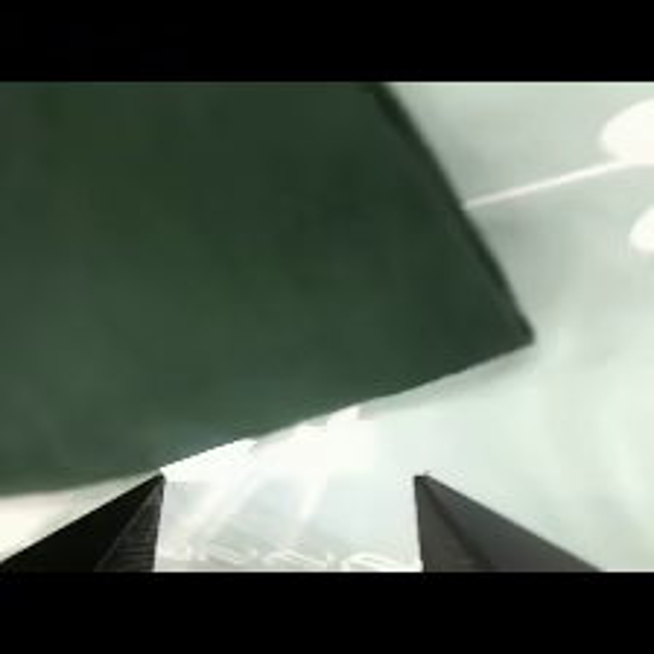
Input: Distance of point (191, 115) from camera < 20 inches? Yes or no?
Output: Yes
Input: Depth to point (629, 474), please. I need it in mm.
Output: Approx. 182 millimeters
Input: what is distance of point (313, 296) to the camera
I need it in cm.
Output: Approx. 18.8 centimeters
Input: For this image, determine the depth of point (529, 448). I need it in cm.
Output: Approx. 19.3 centimeters
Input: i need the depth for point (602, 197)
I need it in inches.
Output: Approx. 5.9 inches
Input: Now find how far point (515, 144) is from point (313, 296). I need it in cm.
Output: Approx. 6.5 centimeters
